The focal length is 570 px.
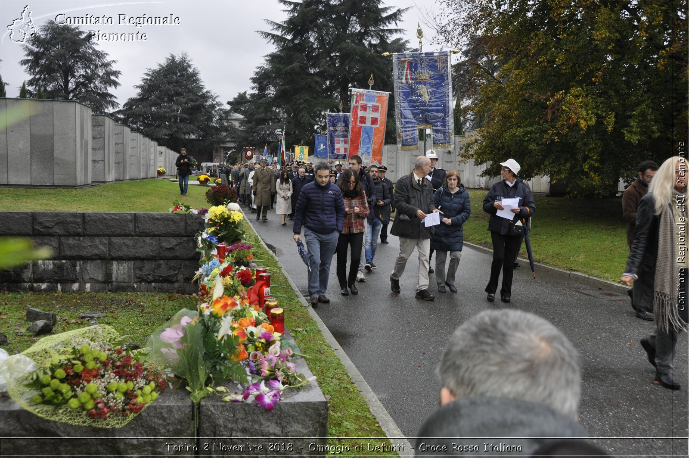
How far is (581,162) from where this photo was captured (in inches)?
679

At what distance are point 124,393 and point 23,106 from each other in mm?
2379

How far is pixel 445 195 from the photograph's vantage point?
9703 mm

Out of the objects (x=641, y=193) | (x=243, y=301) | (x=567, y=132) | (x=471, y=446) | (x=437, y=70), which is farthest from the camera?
(x=567, y=132)

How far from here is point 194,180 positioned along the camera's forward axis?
47625 mm

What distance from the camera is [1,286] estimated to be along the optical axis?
7.98 m

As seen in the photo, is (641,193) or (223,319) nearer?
(223,319)

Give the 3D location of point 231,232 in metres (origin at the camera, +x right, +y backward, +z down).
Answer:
(-1.55, -7.77, 0.04)

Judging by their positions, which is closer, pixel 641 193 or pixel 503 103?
pixel 641 193

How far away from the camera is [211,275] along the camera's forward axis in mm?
5426

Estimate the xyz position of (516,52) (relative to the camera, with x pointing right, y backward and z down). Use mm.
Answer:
(5987, -19703, -6130)

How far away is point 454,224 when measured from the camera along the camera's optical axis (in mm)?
9477

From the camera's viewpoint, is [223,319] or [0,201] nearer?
[223,319]

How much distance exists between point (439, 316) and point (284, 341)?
4122 mm

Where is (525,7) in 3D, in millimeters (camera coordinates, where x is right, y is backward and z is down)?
(6068, -19062, -7420)

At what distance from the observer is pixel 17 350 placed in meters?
5.31

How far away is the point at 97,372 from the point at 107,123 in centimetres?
1980

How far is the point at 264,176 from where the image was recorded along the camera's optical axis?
20750 mm

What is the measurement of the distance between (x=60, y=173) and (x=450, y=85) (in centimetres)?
1078

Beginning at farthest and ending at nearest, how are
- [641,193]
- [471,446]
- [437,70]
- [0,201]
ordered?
[437,70] > [0,201] > [641,193] > [471,446]

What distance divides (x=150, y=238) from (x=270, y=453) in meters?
5.84

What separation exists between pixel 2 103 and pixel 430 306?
24.3 feet

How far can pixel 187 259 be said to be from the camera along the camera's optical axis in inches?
335
